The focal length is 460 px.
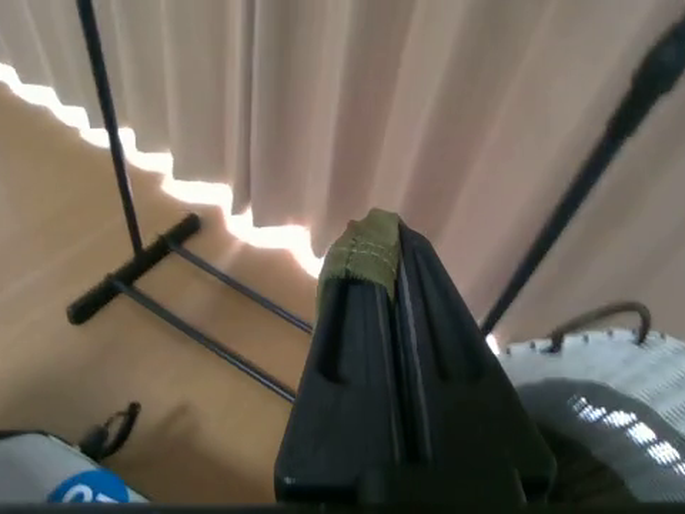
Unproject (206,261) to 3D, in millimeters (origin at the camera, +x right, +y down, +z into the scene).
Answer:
(-309, 12, 1062)

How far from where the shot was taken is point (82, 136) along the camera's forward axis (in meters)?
1.269

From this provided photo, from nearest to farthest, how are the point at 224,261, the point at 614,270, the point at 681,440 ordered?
the point at 681,440, the point at 614,270, the point at 224,261

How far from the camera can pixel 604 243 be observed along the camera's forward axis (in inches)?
33.16

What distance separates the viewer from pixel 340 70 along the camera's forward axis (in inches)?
31.52

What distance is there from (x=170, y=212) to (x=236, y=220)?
0.528ft

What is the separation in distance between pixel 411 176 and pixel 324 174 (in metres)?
0.187

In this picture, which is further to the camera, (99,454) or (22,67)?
(22,67)

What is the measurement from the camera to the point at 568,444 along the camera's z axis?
0.801 m

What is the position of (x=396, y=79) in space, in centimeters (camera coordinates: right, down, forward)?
(9.3, -30.6, 79.7)

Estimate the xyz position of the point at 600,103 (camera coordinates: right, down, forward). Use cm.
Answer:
(38.7, -23.1, 68.6)

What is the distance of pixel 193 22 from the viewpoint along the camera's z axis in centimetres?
86.9

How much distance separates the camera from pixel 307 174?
41.04 inches

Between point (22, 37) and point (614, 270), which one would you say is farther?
point (22, 37)

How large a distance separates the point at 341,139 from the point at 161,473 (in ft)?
2.244

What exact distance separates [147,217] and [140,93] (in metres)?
0.288

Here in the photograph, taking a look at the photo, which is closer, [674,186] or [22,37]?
[674,186]

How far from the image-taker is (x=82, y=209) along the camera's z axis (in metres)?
1.114

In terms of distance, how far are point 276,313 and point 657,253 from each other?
743mm

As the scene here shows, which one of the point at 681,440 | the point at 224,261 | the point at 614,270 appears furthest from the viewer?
the point at 224,261

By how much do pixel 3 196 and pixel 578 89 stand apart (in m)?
1.242

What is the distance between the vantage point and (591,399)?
2.432 feet

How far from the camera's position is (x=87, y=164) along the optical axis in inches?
47.54
